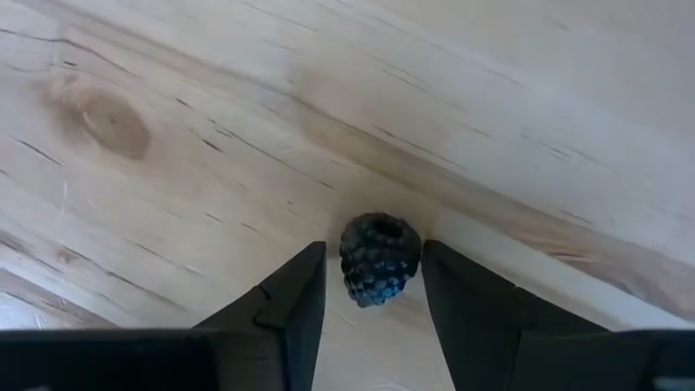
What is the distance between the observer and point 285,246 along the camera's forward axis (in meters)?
0.107

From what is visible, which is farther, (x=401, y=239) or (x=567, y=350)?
(x=401, y=239)

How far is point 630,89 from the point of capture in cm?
9.3

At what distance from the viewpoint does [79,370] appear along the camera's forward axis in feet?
0.117

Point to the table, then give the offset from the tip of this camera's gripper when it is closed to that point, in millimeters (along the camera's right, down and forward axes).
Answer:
(217,131), offset (-49, -38, -7)

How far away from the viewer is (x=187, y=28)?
9.8 cm

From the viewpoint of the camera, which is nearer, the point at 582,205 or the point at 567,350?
the point at 567,350

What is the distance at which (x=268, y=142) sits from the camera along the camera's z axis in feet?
0.334

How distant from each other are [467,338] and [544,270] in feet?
0.133

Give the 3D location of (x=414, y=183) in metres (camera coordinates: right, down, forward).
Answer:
(0.018, -0.004, 0.101)

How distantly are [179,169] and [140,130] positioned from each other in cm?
1.6

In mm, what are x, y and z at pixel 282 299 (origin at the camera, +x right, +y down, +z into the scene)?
(-13, 20, 68)

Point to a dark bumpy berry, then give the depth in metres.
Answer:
(379, 259), 0.095 metres

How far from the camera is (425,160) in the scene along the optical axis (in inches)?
3.92

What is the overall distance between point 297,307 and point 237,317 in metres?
0.011

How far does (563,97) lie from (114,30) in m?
0.127

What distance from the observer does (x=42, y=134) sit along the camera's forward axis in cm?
10.7

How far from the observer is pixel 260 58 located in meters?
0.098
